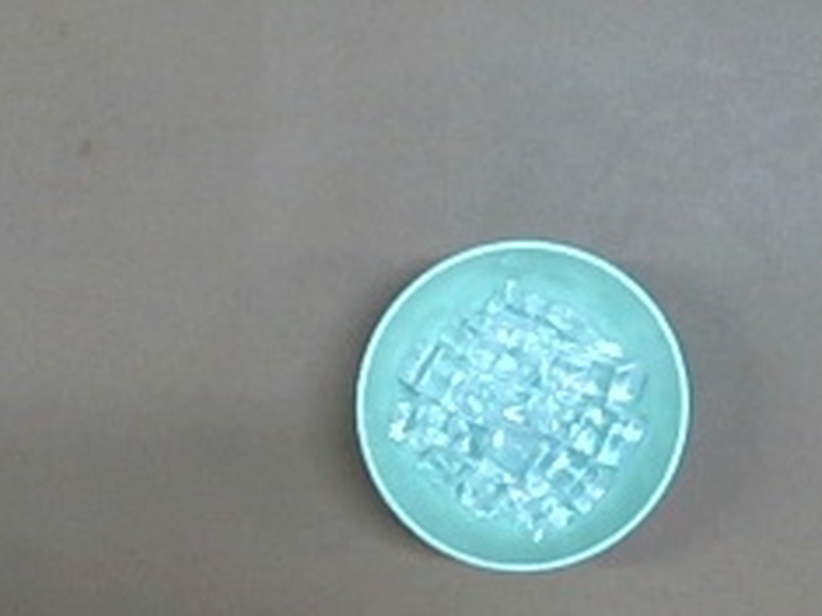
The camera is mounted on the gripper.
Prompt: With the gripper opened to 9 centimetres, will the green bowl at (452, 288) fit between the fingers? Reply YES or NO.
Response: NO

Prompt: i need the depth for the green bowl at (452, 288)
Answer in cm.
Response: 57.3

